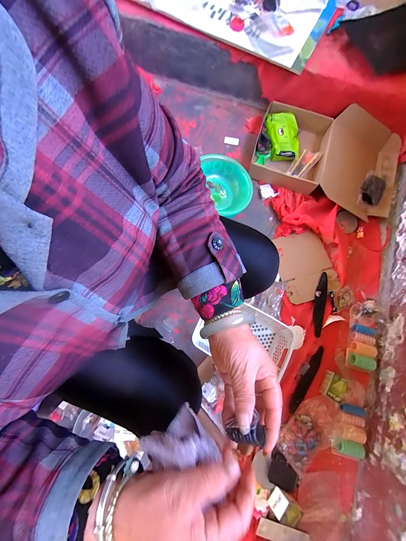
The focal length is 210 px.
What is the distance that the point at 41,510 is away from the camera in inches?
7.29

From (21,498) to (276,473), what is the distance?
73.0cm

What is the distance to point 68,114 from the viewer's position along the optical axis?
5.98 inches

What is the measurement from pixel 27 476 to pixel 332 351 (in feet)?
2.71

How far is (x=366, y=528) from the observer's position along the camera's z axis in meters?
0.62

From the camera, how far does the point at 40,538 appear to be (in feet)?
0.58

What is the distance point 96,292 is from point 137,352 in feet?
0.54

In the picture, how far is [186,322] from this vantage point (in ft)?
2.53

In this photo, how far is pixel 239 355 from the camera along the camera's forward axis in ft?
0.78

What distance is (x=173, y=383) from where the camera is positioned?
1.079ft

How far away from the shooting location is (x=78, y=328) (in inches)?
8.82

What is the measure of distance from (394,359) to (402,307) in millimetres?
175

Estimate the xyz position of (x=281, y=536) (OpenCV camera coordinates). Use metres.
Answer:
(0.237, 0.804, 0.643)

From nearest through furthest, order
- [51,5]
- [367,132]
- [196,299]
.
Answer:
[51,5] → [196,299] → [367,132]

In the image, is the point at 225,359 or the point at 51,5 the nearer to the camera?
the point at 51,5

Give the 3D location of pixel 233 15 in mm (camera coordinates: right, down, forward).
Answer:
(125, -1048, 878)

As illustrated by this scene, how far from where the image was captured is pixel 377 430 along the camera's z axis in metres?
0.67

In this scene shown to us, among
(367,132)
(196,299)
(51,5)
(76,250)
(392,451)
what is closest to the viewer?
(51,5)

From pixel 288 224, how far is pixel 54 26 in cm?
80.8

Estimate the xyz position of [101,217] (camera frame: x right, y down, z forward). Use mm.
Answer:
(-90, -47, 189)

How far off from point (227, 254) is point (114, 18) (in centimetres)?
22.0

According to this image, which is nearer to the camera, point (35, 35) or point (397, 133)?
point (35, 35)

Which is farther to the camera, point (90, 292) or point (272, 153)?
point (272, 153)
